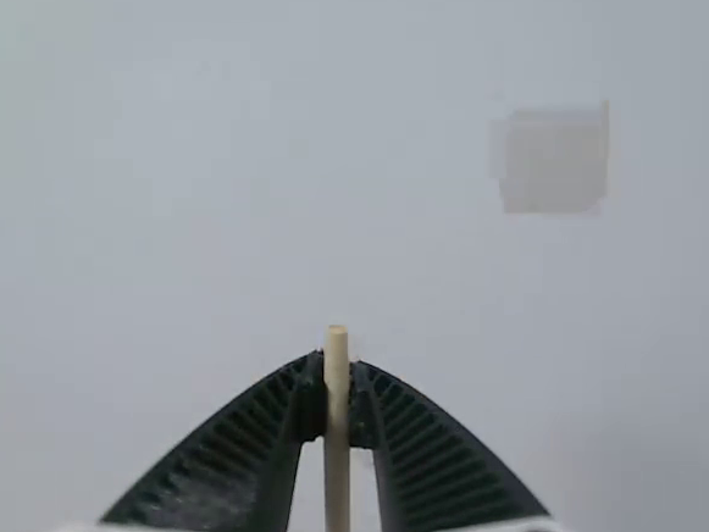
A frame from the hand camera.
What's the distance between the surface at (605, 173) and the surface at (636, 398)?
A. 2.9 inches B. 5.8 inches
B
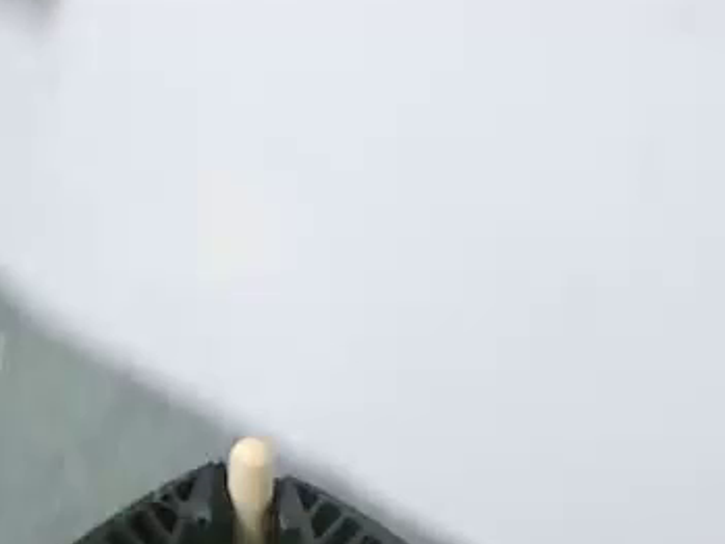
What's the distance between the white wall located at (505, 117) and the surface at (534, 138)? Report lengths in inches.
0.7 inches.
